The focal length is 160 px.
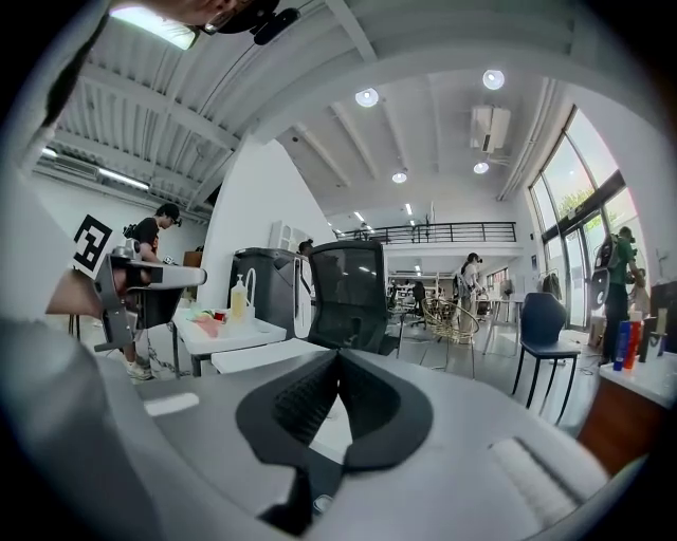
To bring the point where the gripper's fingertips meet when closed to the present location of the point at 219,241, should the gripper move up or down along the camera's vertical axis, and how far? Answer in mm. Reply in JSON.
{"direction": "up", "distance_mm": 300}

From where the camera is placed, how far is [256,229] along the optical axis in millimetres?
2393

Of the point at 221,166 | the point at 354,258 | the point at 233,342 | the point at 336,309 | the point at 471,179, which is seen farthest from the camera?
the point at 471,179

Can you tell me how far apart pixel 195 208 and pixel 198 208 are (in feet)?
0.29

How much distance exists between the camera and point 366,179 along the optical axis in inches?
244.05

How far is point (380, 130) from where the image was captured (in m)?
3.92

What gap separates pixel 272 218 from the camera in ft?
8.73

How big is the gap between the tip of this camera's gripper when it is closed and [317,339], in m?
0.89

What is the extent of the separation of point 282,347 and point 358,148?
20.138 feet

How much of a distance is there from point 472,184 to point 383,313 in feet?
22.73

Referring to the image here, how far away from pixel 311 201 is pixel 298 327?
10.180 ft

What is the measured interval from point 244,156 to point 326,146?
473.2 cm

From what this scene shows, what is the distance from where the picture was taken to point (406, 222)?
6.34 meters

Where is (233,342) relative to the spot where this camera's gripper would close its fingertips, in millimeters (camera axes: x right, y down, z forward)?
(-423, 252, 440)

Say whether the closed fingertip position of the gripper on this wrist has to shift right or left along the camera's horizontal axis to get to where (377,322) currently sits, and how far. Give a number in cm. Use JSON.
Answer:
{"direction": "right", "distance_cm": 19.9}

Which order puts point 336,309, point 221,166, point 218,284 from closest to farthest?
point 336,309
point 218,284
point 221,166

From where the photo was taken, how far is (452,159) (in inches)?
156.81

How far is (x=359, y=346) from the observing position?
30.32 inches

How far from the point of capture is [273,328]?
0.81 meters

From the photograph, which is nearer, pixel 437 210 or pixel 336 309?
pixel 336 309

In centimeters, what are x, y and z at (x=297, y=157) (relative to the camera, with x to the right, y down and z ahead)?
(-152.2, -417.4, 516.9)

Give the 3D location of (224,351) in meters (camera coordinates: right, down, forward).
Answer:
(-0.450, 0.328, 0.508)

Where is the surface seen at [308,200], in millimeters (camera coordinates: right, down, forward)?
(-700, -1606, 3511)

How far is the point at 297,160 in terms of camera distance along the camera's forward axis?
17.239 feet

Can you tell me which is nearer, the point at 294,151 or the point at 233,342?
the point at 233,342

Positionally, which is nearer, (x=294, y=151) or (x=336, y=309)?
(x=336, y=309)

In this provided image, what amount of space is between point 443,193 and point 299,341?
265.67 inches
